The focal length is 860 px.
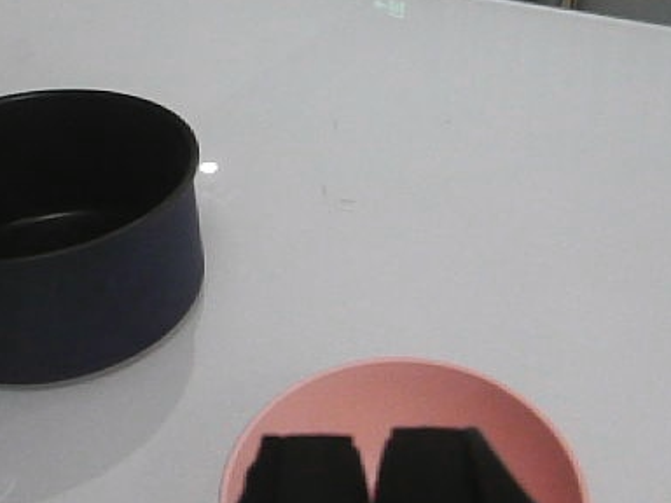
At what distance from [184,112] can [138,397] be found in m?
0.31

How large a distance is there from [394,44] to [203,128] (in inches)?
8.70

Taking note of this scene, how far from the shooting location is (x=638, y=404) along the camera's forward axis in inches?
16.69

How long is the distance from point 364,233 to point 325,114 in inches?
6.64

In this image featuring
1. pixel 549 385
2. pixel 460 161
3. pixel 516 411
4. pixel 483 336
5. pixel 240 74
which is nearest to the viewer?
pixel 516 411

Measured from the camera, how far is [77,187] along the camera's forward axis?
550mm

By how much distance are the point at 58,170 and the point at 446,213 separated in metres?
0.25

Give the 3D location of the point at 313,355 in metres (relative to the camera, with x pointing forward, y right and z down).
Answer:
(0.454, -0.012, 0.055)

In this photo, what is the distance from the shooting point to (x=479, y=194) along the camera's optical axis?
58.2 cm

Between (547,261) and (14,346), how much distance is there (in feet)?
0.99

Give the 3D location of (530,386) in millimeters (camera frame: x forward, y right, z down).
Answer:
(434, 99, 69)

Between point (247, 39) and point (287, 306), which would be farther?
point (247, 39)

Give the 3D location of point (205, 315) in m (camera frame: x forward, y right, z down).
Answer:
(0.481, -0.073, 0.036)

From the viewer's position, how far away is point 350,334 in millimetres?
467

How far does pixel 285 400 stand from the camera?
0.36 meters

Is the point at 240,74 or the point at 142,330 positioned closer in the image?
the point at 142,330

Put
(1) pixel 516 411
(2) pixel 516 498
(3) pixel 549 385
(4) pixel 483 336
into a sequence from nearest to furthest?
(2) pixel 516 498
(1) pixel 516 411
(3) pixel 549 385
(4) pixel 483 336

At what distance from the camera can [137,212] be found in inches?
21.59

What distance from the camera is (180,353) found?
0.46m

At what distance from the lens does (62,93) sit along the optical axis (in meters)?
0.52

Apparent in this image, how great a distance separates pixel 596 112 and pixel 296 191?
0.841 feet

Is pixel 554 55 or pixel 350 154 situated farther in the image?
pixel 554 55

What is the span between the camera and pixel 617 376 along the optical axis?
0.44 metres
